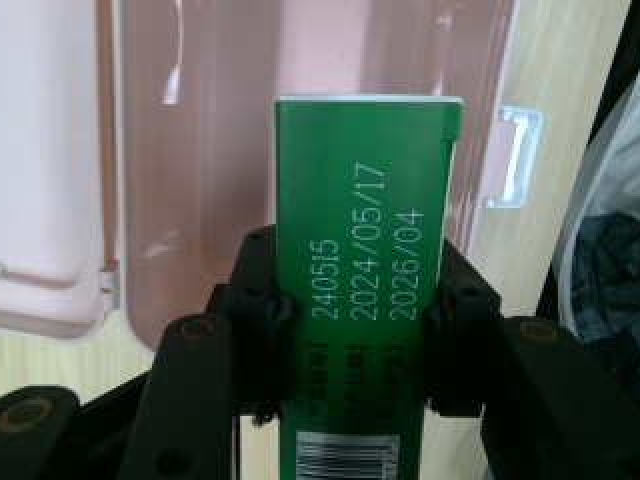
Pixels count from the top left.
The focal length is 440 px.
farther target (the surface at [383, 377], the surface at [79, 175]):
surface at [79, 175]
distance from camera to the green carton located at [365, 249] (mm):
77
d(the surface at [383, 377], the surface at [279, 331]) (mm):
22
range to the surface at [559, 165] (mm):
314
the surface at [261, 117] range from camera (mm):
301
